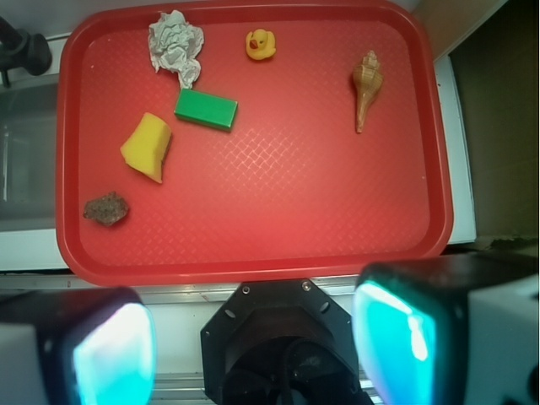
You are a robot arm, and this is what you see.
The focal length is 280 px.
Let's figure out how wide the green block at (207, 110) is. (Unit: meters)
Just about 0.032 meters.

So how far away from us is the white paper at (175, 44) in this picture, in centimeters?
28.8 centimeters.

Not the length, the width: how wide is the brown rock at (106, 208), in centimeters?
Approximately 3.1 centimeters.

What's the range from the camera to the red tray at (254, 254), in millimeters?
Close to 290 millimeters.

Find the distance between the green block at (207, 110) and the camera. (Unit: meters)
Around 0.288 meters.

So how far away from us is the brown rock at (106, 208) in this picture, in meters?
That's 0.277 meters.

